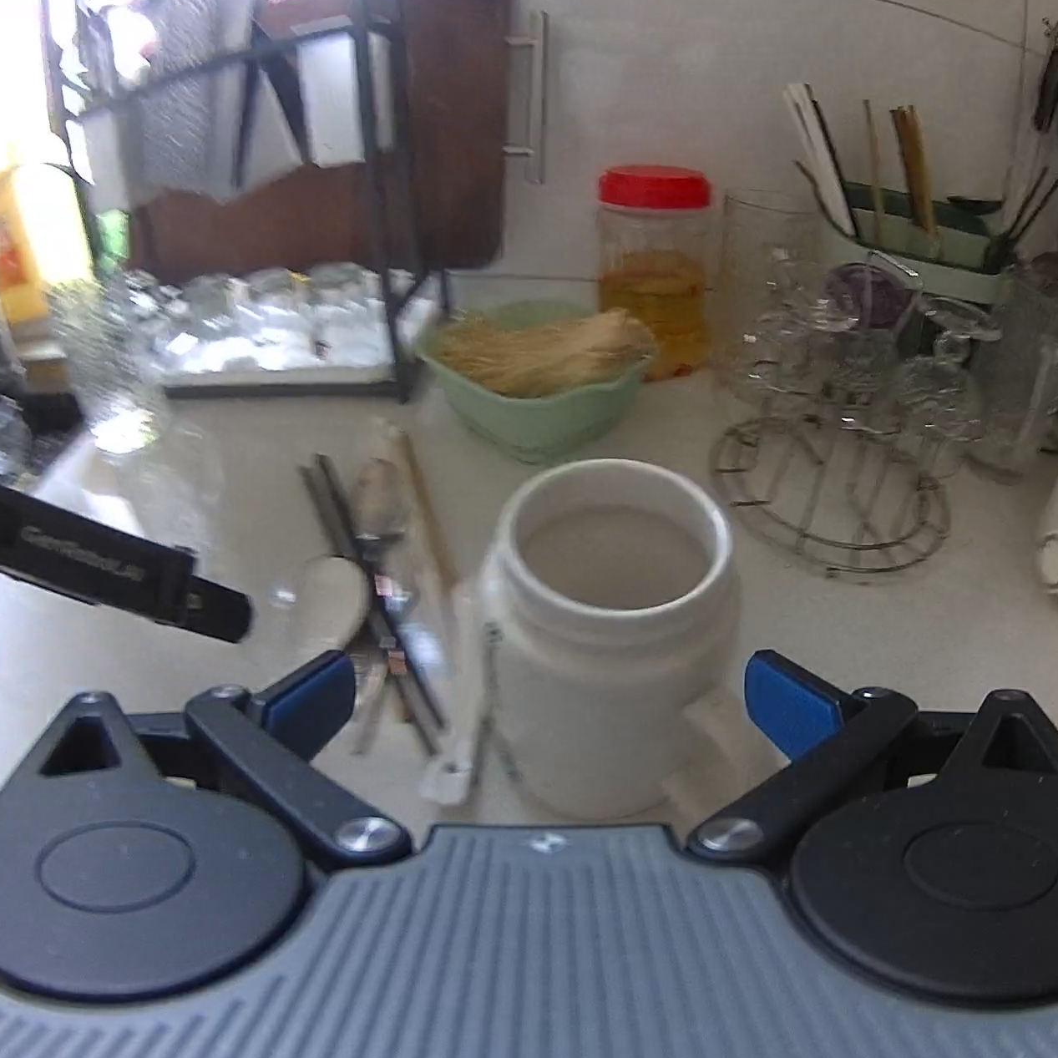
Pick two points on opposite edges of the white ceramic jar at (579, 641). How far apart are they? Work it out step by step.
Real span: about 7.4 cm
Endpoints: (492, 651), (737, 624)
Span in the image = sqrt((737 - 492)^2 + (651 - 624)^2) = 246 px
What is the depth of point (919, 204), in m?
0.381
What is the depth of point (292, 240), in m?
0.490
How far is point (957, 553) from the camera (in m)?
0.343
